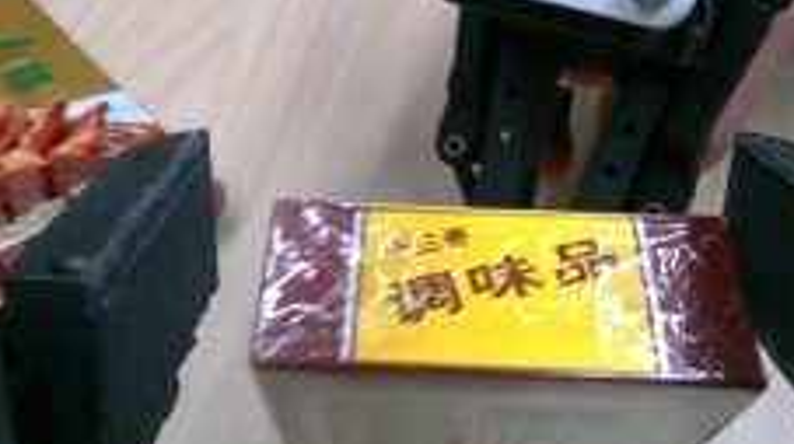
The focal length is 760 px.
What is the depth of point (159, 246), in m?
0.08
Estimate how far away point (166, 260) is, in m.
0.08
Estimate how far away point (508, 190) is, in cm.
17.7
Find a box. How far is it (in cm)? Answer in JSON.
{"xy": [508, 361], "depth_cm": 9.1}
